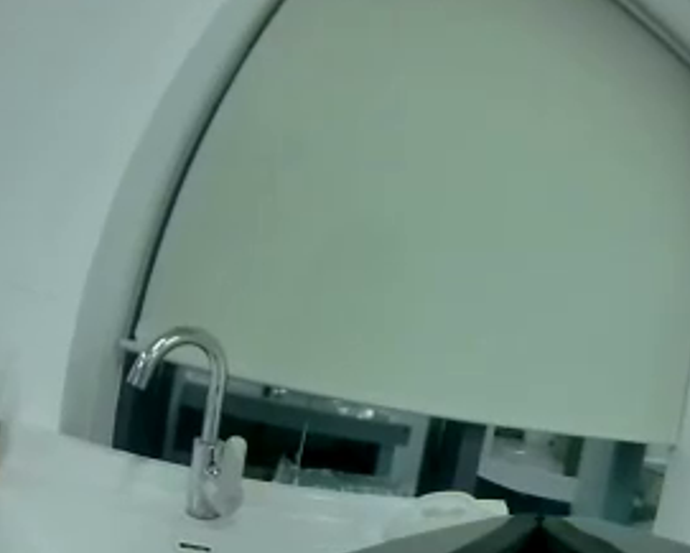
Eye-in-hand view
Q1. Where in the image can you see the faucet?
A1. 207,482

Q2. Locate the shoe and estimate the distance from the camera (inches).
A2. I don't see any shoe in this image.

